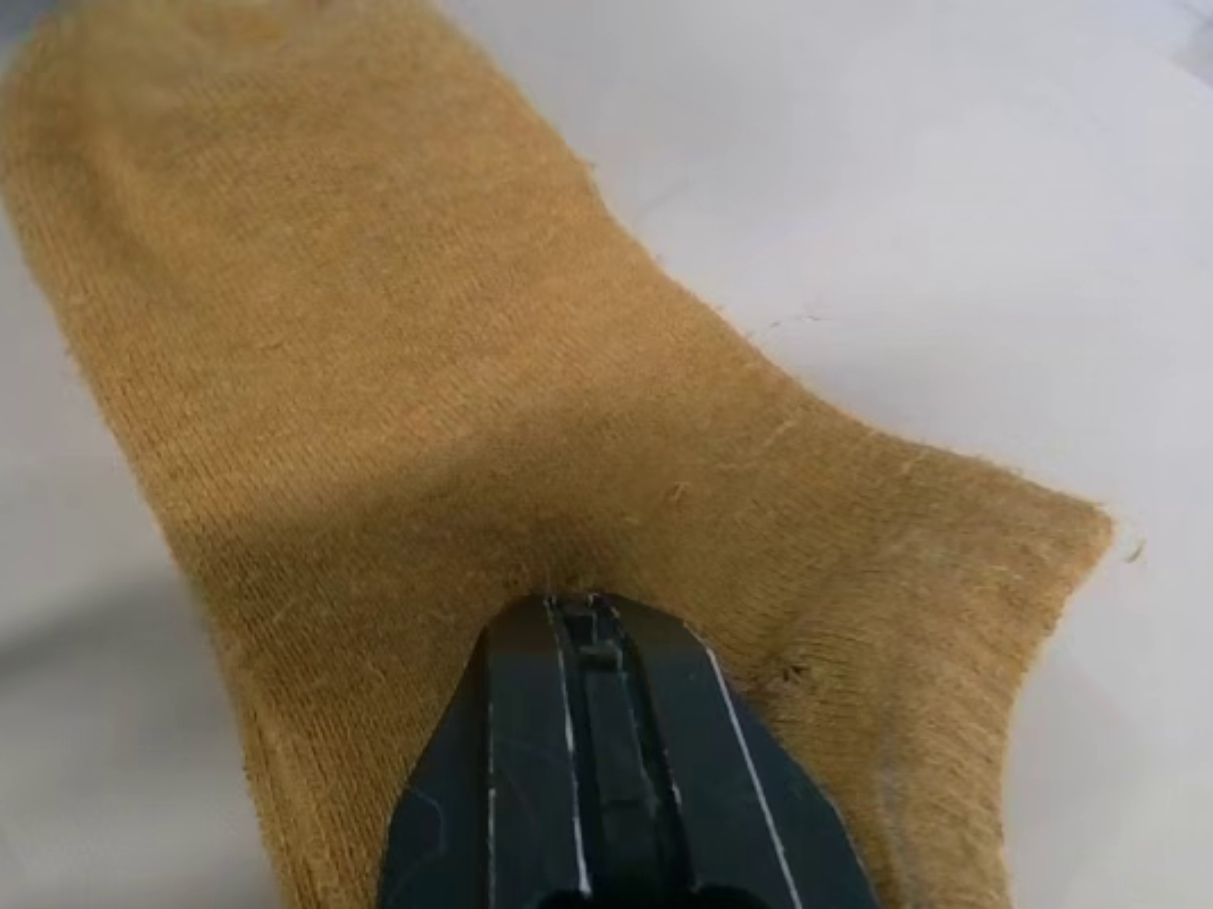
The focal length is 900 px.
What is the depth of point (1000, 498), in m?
0.096
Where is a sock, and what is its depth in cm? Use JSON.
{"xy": [405, 392], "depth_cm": 10.6}
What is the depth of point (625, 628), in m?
0.081
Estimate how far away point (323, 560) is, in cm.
9.5
